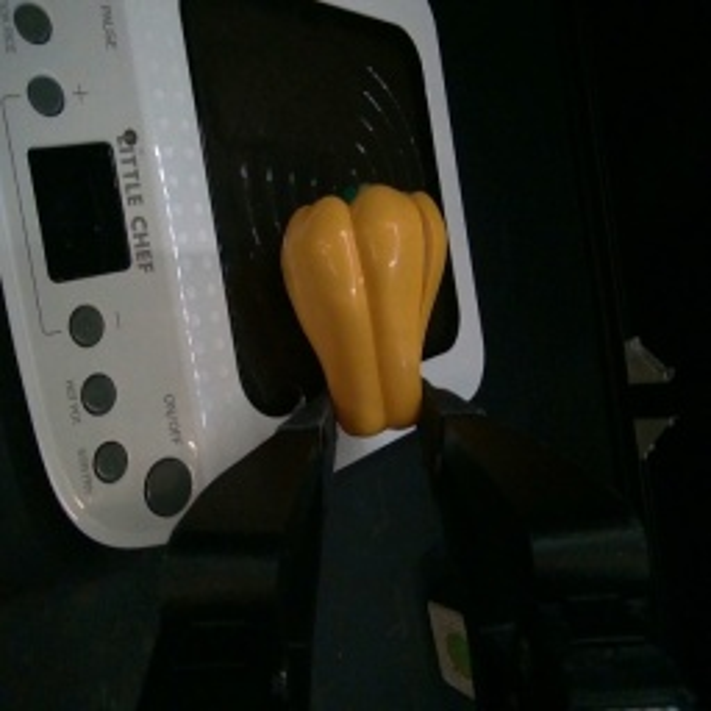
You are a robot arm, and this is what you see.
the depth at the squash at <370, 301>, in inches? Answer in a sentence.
The squash at <370, 301> lies at roughly 5.0 inches from the camera.
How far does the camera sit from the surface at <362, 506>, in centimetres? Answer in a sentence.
The surface at <362, 506> sits 20.4 centimetres from the camera.
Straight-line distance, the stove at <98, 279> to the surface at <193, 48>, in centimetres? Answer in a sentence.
From the stove at <98, 279> to the surface at <193, 48> it is 6.3 centimetres.
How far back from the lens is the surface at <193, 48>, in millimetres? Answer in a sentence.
The surface at <193, 48> is at a depth of 139 millimetres.
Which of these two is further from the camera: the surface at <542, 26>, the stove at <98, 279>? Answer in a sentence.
For the surface at <542, 26> versus the stove at <98, 279>, the deeper object is the surface at <542, 26>.
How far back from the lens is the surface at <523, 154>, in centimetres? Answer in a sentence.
The camera sees the surface at <523, 154> at a depth of 30.6 centimetres.
